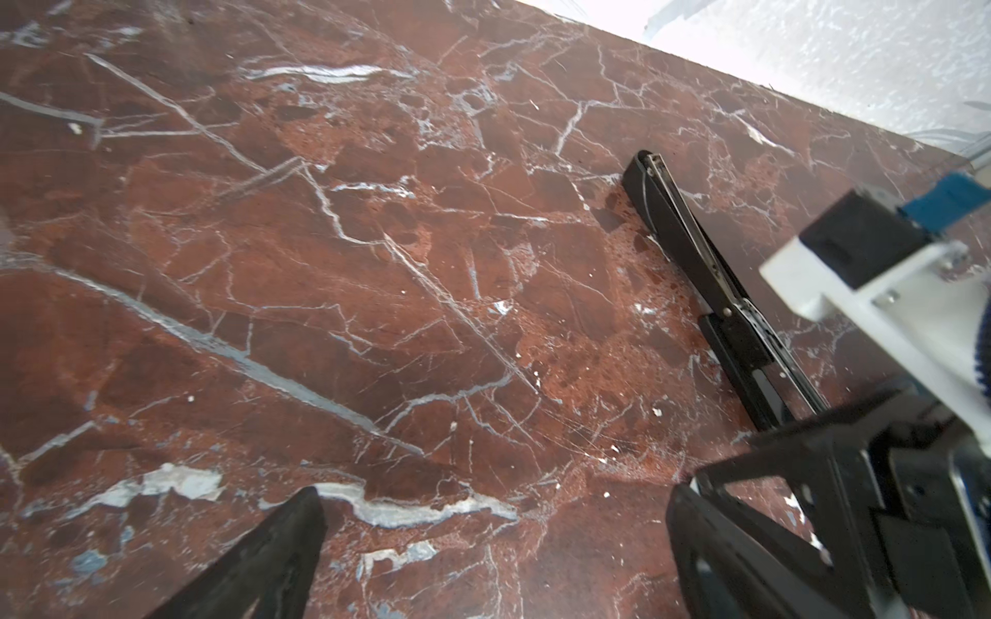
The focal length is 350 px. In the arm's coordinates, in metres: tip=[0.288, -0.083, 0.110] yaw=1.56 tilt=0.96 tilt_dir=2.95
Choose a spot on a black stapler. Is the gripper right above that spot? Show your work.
Black stapler: at (696, 257)
Spot straight below the gripper: (440, 502)
Offset right in the picture: about 0.184 m
Offset up in the picture: about 0.157 m
Picture right, in the arm's axes = (cos(yaw), sin(yaw)) = (cos(1.56), sin(1.56)) = (0.011, 1.000)
Picture up, in the arm's axes = (-sin(yaw), cos(yaw)) = (-1.000, 0.011)
Move = offset right * picture right + offset up * picture up = 0.184 * (0.011, 1.000) + 0.157 * (-1.000, 0.011) = (-0.155, 0.186) m
Target = tip + move = (0.288, -0.083) + (-0.155, 0.186) = (0.133, 0.103) m
Length of the move = sqrt((-0.155)^2 + 0.186^2) = 0.242 m
Lined up (within 0.02 m)? 0.242 >= 0.02, so no
